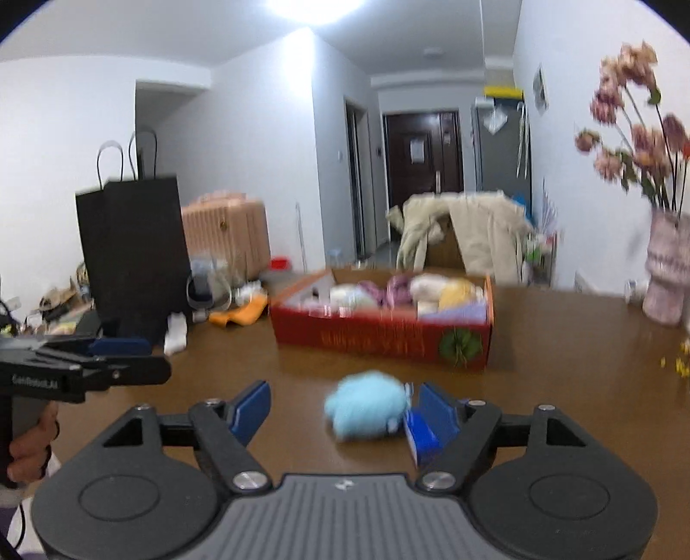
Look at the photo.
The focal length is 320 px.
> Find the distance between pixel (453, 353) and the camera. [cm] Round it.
40
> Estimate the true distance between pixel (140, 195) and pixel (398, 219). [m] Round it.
1.04
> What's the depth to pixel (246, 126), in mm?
2844
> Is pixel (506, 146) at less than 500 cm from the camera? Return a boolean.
True
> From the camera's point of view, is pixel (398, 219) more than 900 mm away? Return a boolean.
True
